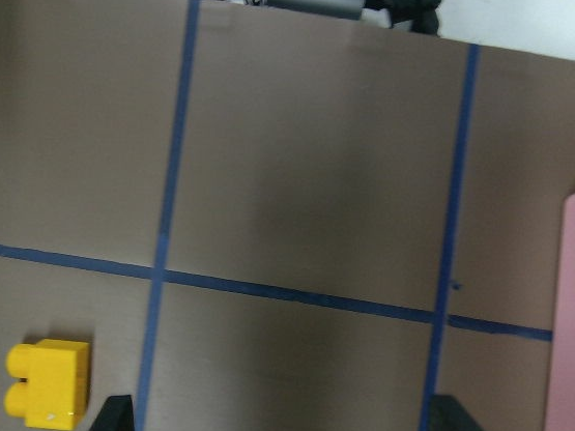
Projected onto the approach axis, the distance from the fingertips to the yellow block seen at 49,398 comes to 204 mm.
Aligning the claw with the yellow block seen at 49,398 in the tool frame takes 168 mm left and 98 mm down.
